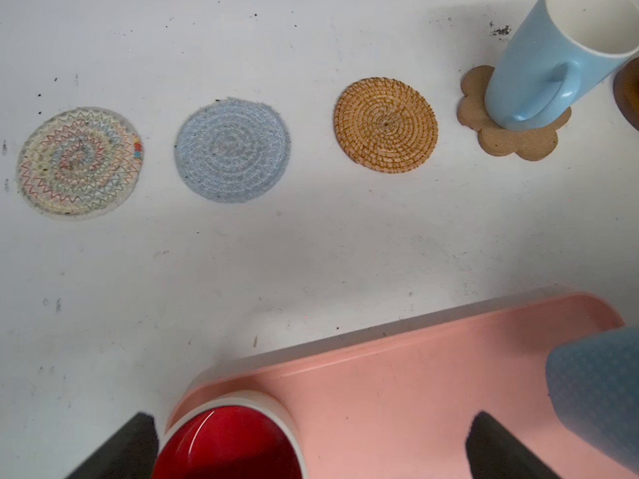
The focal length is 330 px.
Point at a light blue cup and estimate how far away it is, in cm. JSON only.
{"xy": [555, 64], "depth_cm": 26.2}
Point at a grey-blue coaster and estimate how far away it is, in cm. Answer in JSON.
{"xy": [234, 146], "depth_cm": 31.4}
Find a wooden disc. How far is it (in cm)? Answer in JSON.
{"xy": [385, 119], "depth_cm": 34.0}
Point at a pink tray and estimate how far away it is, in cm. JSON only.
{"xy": [385, 392], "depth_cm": 26.1}
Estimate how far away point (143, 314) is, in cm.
26.7
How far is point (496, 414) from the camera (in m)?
0.263
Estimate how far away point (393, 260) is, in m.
0.299
